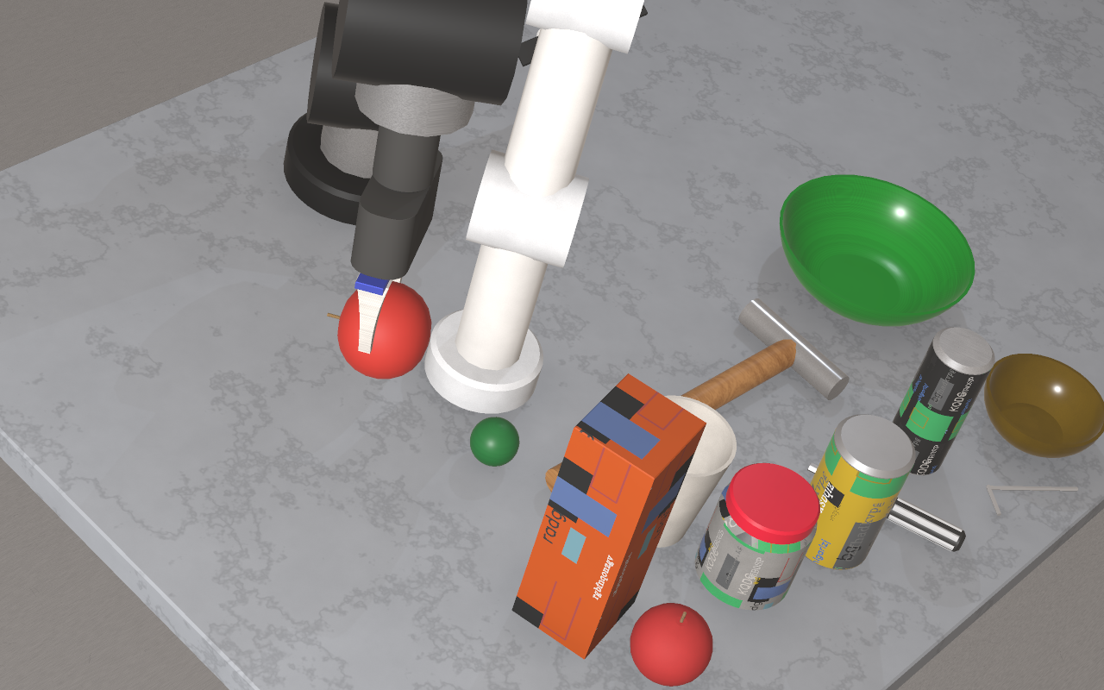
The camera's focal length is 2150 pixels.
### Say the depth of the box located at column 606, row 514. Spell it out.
five feet

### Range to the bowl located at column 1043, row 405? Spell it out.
six feet

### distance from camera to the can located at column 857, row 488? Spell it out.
five feet

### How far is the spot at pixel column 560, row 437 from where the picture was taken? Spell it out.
six feet

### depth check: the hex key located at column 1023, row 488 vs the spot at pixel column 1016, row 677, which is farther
the spot at pixel column 1016, row 677

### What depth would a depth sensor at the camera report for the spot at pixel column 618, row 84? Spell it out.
seven feet

